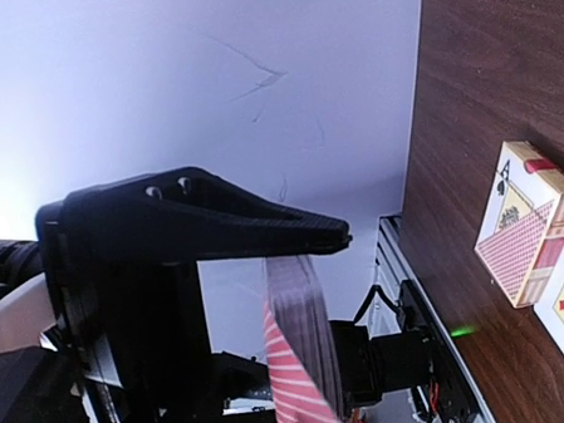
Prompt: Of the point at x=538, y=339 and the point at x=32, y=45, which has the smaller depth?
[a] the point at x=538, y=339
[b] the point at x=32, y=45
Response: [a] the point at x=538, y=339

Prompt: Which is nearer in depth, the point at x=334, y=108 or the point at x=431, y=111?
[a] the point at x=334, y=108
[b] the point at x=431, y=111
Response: [b] the point at x=431, y=111

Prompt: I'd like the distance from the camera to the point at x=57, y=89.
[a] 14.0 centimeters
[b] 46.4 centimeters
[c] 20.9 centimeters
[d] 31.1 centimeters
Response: [b] 46.4 centimeters

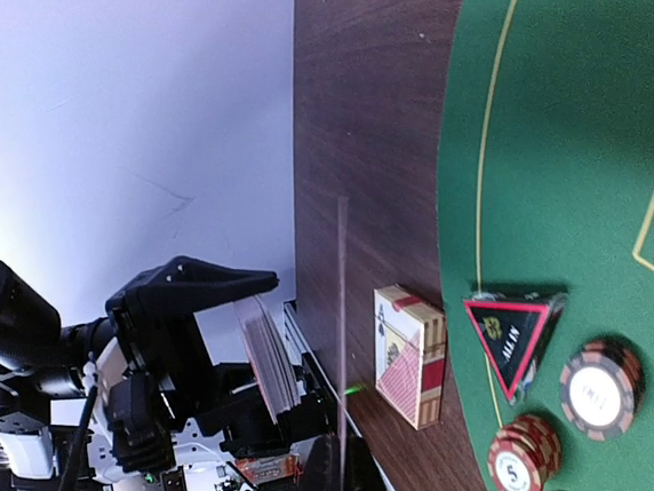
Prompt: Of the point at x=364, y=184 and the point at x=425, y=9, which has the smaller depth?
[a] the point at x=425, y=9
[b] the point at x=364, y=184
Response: [a] the point at x=425, y=9

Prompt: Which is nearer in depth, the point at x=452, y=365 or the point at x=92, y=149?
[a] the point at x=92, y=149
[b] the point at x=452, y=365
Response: [b] the point at x=452, y=365

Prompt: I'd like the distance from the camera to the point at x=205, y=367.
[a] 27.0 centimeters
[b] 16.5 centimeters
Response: [a] 27.0 centimeters

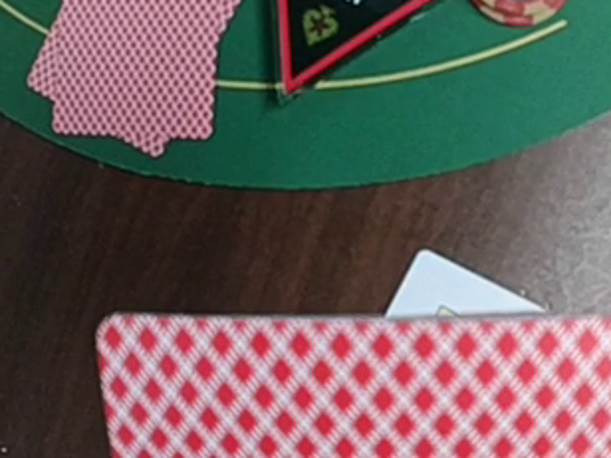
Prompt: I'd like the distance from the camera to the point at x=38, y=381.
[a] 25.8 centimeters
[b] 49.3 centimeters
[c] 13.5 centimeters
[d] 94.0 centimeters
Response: [a] 25.8 centimeters

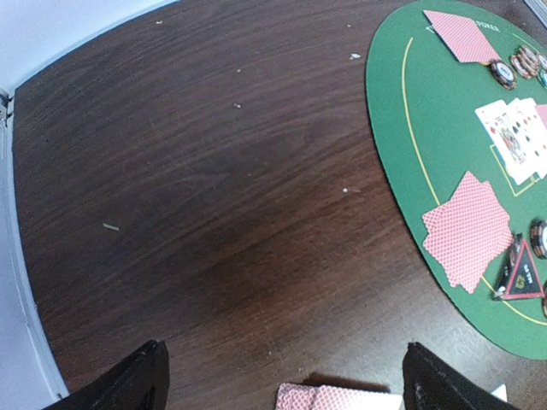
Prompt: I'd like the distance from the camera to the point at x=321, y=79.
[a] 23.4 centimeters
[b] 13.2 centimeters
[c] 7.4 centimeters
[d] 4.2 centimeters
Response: [a] 23.4 centimeters

